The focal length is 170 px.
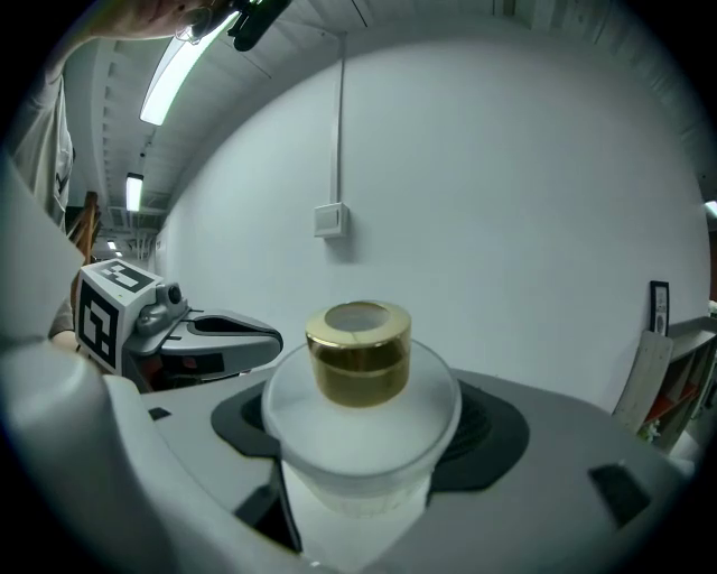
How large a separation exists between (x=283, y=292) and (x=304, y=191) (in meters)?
0.350

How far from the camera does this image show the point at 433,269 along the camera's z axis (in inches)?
14.69

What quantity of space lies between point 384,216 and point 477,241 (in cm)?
22.8

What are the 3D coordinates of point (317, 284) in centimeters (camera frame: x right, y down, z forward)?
(-12.8, -0.3, 50.3)

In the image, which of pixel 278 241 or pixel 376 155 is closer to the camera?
pixel 376 155

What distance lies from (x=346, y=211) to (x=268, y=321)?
1.658 ft

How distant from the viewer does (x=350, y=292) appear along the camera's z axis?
18.16 inches

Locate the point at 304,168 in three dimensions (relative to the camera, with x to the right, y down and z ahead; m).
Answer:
(-0.192, -0.401, 0.500)

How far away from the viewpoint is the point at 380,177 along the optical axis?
404mm

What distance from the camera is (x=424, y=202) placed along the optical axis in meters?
0.368

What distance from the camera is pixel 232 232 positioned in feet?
2.287

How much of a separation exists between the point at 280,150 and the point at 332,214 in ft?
1.500

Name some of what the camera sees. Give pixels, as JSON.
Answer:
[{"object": "small frosted white bottle", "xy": [361, 417]}, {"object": "gold cap", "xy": [359, 350]}]

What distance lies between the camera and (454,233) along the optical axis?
0.347 metres

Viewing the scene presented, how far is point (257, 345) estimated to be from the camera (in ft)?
0.431

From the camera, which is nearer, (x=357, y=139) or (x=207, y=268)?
(x=357, y=139)

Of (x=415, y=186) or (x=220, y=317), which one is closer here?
(x=220, y=317)

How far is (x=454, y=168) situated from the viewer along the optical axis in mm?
329
